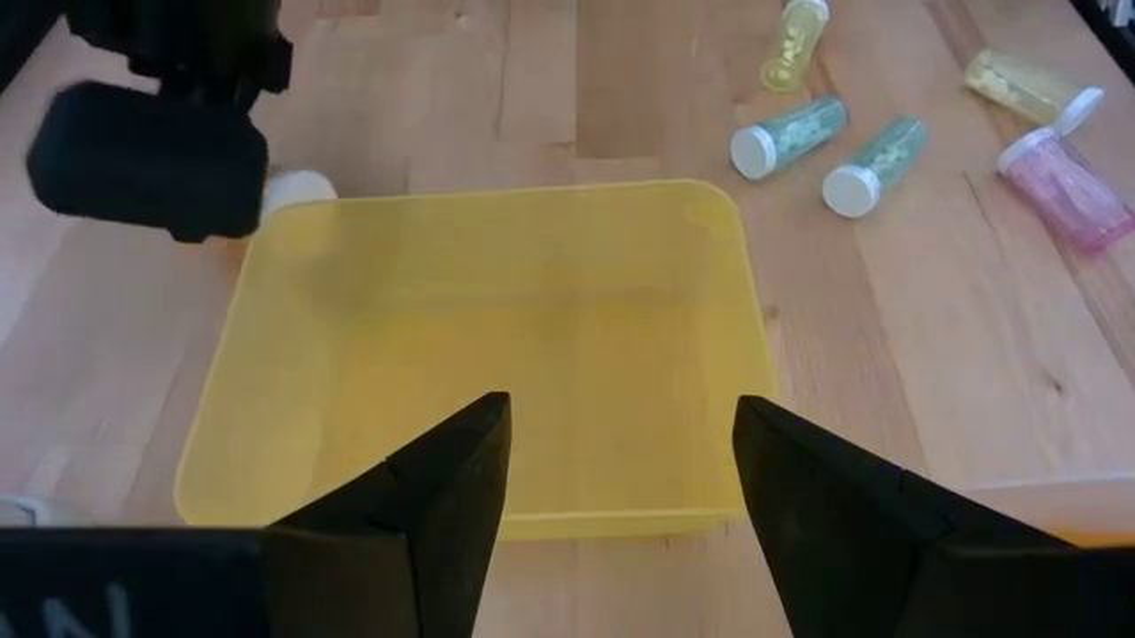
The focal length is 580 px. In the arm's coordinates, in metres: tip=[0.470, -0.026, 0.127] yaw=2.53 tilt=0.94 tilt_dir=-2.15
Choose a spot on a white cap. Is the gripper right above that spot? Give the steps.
White cap: at (853, 188)
Where the gripper would land: (615, 566)
Error right in the picture ≈ 0.125 m
Error up in the picture ≈ 0.168 m
Picture right, in the arm's axes = (cos(yaw), sin(yaw)) = (cos(2.53), sin(2.53)) = (-0.819, 0.574)
Picture up, in the arm's axes = (-sin(yaw), cos(yaw)) = (-0.574, -0.819)
Move = error right × picture right + error up × picture up = 0.125 × (-0.819, 0.574) + 0.168 × (-0.574, -0.819) = (-0.199, -0.066) m
Target = tip + move = (0.470, -0.026) + (-0.199, -0.066) = (0.271, -0.092) m
Distance to move = √((-0.199)² + (-0.066)²) = 0.210 m
Lined up (within 0.02 m)? 0.210 ≥ 0.02, so no
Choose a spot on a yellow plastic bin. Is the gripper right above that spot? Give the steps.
Yellow plastic bin: at (561, 295)
Where the gripper would land: (615, 566)
Error right in the picture ≈ -0.021 m
Error up in the picture ≈ 0.120 m
Picture right, in the arm's axes = (cos(yaw), sin(yaw)) = (cos(2.53), sin(2.53)) = (-0.819, 0.574)
Picture up, in the arm's axes = (-sin(yaw), cos(yaw)) = (-0.574, -0.819)
Move = error right × picture right + error up × picture up = -0.021 × (-0.819, 0.574) + 0.120 × (-0.574, -0.819) = (-0.052, -0.110) m
Target = tip + move = (0.470, -0.026) + (-0.052, -0.110) = (0.418, -0.136) m
Distance to move = √((-0.052)² + (-0.110)²) = 0.122 m
Lined up (within 0.02 m)? 0.122 ≥ 0.02, so no
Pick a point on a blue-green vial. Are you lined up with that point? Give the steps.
Blue-green vial: at (770, 144)
Where the gripper would land: (615, 566)
Error right in the picture ≈ 0.087 m
Error up in the picture ≈ 0.194 m
Picture right, in the arm's axes = (cos(yaw), sin(yaw)) = (cos(2.53), sin(2.53)) = (-0.819, 0.574)
Picture up, in the arm's axes = (-sin(yaw), cos(yaw)) = (-0.574, -0.819)
Move = error right × picture right + error up × picture up = 0.087 × (-0.819, 0.574) + 0.194 × (-0.574, -0.819) = (-0.183, -0.109) m
Target = tip + move = (0.470, -0.026) + (-0.183, -0.109) = (0.287, -0.135) m
Distance to move = √((-0.183)² + (-0.109)²) = 0.213 m
Lined up (within 0.02 m)? 0.213 ≥ 0.02, so no
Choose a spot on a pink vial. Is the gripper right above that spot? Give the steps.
Pink vial: at (1041, 165)
Where the gripper would land: (615, 566)
Error right in the picture ≈ 0.219 m
Error up in the picture ≈ 0.178 m
Picture right, in the arm's axes = (cos(yaw), sin(yaw)) = (cos(2.53), sin(2.53)) = (-0.819, 0.574)
Picture up, in the arm's axes = (-sin(yaw), cos(yaw)) = (-0.574, -0.819)
Move = error right × picture right + error up × picture up = 0.219 × (-0.819, 0.574) + 0.178 × (-0.574, -0.819) = (-0.282, -0.020) m
Target = tip + move = (0.470, -0.026) + (-0.282, -0.020) = (0.188, -0.046) m
Distance to move = √((-0.282)² + (-0.020)²) = 0.283 m
Lined up (within 0.02 m)? 0.283 ≥ 0.02, so no
